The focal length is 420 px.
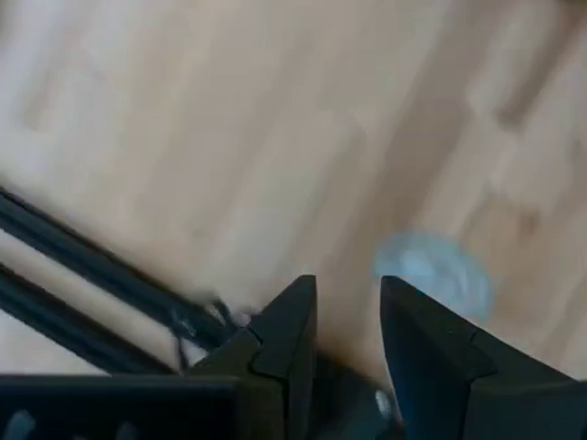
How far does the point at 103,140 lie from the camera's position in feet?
1.052

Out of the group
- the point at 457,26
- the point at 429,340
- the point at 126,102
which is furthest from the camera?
the point at 126,102

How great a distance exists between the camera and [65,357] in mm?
330

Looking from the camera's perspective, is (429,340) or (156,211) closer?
(429,340)

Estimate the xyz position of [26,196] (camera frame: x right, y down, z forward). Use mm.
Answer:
(-208, -18, 334)

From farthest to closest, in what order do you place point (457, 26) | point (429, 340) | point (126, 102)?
point (126, 102), point (457, 26), point (429, 340)

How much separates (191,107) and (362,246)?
0.160 meters

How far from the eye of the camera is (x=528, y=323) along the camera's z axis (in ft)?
0.928

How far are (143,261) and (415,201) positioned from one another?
20.7 cm

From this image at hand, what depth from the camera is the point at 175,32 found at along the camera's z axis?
30.6 centimetres

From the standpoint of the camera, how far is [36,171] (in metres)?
0.331

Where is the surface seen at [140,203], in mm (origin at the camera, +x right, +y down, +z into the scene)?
(-114, -12, 320)

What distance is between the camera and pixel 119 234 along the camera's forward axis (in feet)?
1.065

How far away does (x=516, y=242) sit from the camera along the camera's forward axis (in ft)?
0.920

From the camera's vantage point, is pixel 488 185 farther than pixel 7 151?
No

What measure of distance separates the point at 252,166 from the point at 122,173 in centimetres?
10.0

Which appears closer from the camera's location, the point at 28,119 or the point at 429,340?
the point at 429,340

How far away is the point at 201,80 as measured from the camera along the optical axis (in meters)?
0.306

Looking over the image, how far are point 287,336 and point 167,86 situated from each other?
0.281 meters

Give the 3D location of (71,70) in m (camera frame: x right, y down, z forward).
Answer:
(-0.166, -0.112, 0.320)

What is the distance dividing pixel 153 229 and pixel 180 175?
0.152 ft

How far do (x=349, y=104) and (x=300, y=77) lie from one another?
40 mm

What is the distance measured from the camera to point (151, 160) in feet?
1.037
